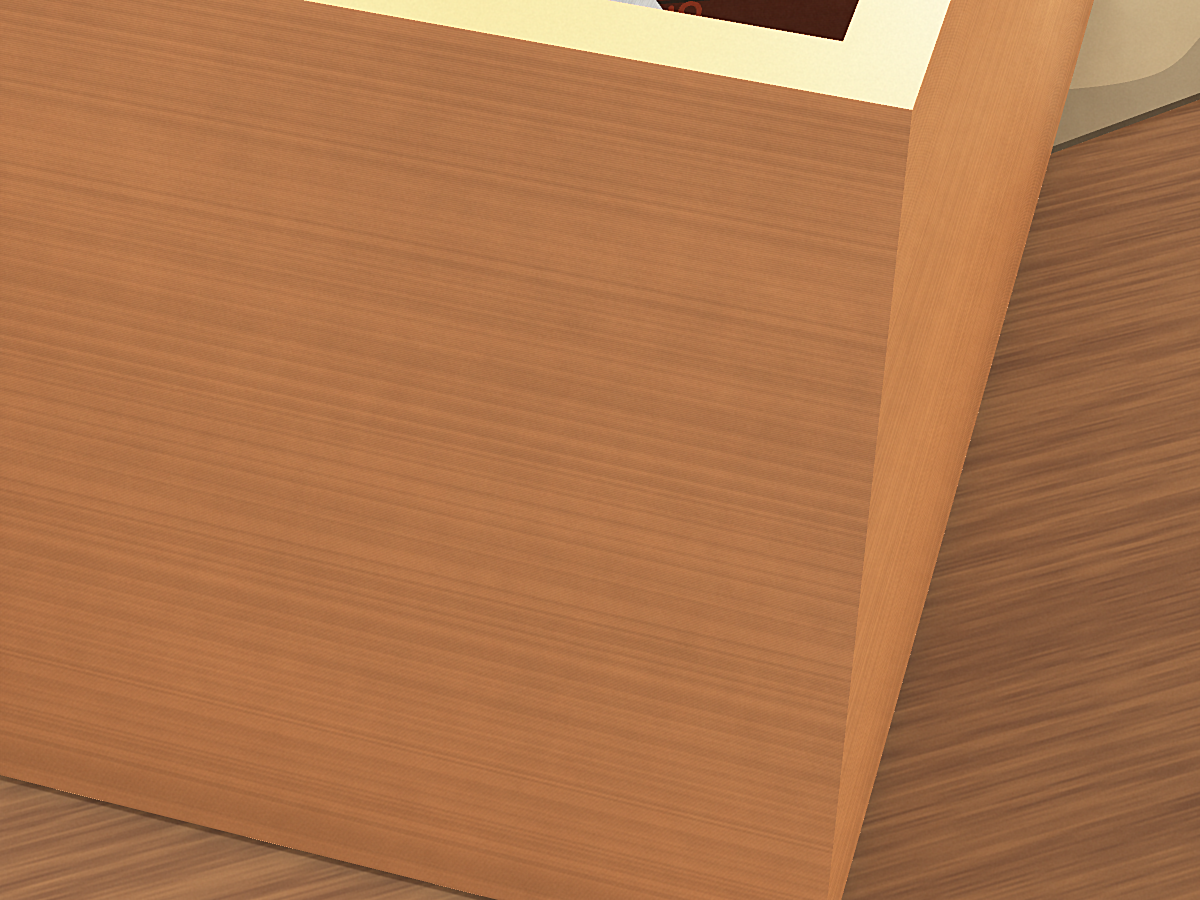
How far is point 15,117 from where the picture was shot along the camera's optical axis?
0.422 m

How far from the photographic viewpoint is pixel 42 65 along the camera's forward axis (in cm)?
41.3

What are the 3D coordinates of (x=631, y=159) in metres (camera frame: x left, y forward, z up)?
(-0.005, 0.391, 0.044)

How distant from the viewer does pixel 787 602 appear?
44.9cm

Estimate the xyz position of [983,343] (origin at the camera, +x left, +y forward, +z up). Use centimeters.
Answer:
(-9.0, 60.9, 2.5)

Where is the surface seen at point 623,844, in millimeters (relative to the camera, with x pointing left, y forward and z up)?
(-5, 512, -78)

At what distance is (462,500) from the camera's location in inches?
17.93

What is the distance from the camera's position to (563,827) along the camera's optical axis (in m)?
0.514

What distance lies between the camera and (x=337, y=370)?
0.442 meters

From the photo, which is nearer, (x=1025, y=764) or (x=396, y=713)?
(x=396, y=713)

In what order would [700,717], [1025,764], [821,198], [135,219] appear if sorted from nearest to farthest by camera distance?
[821,198] < [135,219] < [700,717] < [1025,764]

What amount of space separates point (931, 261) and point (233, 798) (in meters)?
0.195

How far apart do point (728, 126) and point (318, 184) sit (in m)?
0.071

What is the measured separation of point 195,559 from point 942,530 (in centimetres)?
19.4

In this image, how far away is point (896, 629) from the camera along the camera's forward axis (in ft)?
1.750

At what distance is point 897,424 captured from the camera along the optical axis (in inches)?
17.50

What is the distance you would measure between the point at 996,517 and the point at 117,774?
8.47 inches

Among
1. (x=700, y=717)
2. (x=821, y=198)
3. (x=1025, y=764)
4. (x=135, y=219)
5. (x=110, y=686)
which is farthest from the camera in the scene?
(x=1025, y=764)

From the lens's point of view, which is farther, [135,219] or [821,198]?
[135,219]

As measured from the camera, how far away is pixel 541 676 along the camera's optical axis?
0.483m

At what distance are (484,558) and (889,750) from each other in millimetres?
142

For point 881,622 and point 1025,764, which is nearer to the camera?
point 881,622

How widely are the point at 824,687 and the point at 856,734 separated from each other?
34 millimetres
